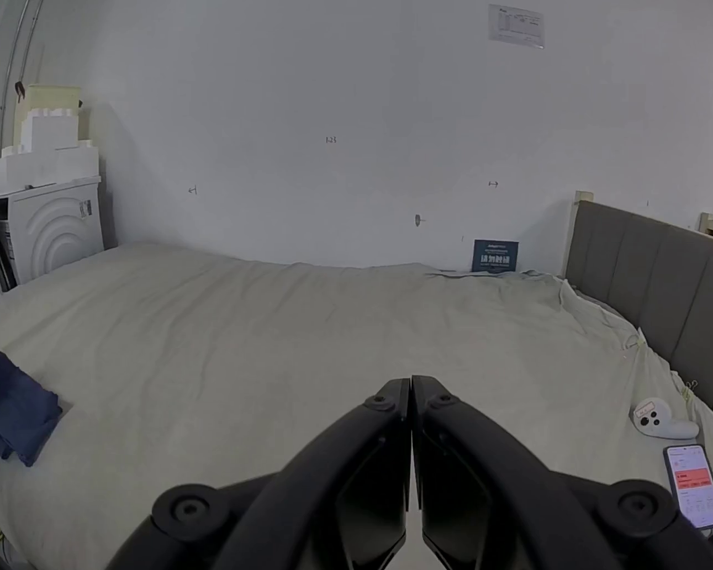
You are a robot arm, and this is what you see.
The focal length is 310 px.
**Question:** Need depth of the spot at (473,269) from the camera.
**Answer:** 114.9 centimeters

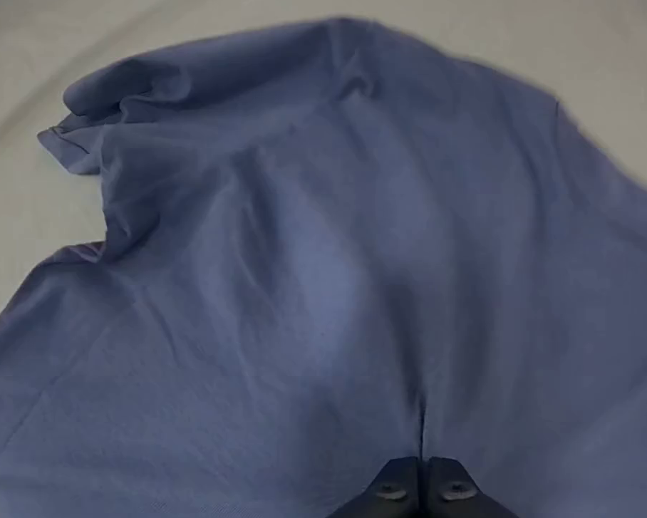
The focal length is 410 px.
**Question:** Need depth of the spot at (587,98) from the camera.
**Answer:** 28.4 centimeters

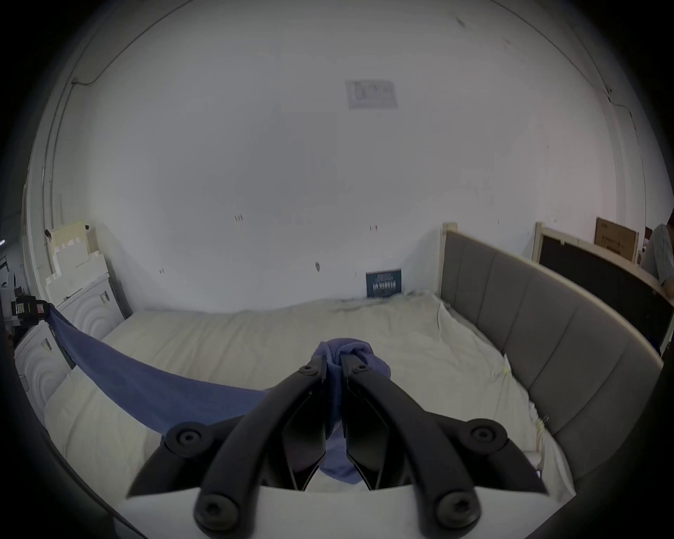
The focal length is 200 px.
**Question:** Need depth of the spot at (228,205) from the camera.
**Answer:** 81.2 centimeters

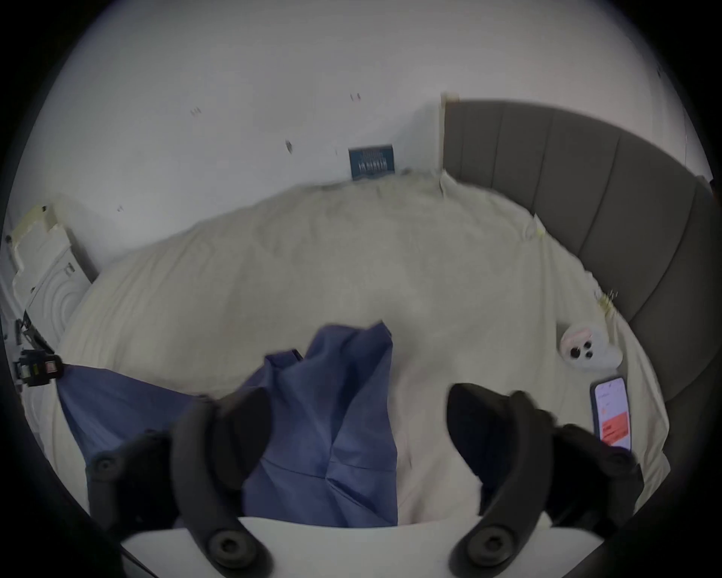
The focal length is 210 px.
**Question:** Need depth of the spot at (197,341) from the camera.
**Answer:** 27.1 centimeters

